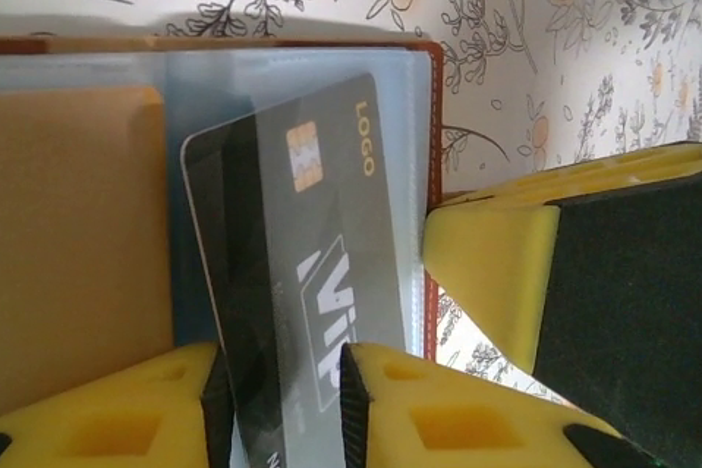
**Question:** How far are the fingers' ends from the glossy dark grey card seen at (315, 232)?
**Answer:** 24 mm

